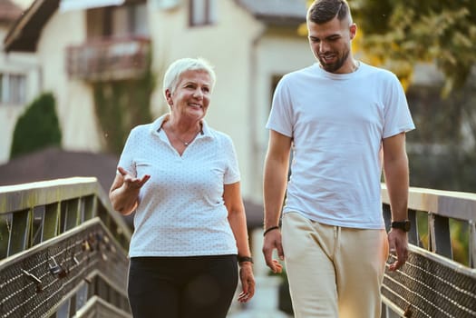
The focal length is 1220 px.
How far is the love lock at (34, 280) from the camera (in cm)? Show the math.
Edge pixels: (23, 268), (40, 292)
True span ~ 13.0 cm
Span in the image = sqrt((40 - 23)**2 + (292 - 268)**2) = 29 px
Distance from the camera = focal length * true span / span in the image = 1220 * 13.0 / 29 = 546.9 cm
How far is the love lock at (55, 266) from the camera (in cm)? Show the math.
Edge pixels: (49, 257), (60, 272)
True span ~ 9.1 cm
Span in the image = sqrt((60 - 49)**2 + (272 - 257)**2) = 19 px
Distance from the camera = focal length * true span / span in the image = 1220 * 9.1 / 19 = 584.3 cm
